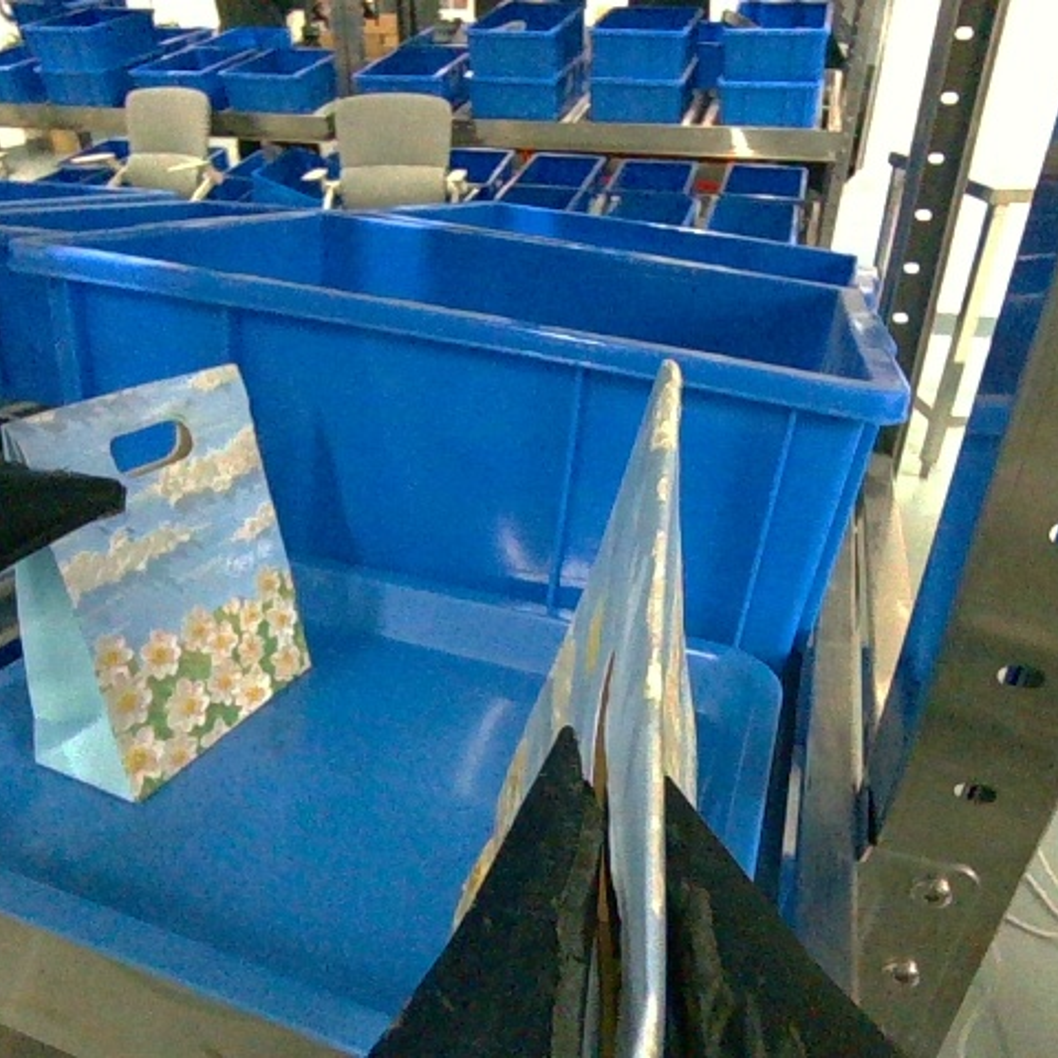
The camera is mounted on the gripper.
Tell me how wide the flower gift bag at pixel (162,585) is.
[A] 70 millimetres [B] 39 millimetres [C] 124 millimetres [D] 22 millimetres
C
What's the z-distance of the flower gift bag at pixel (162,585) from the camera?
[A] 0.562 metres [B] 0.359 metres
B
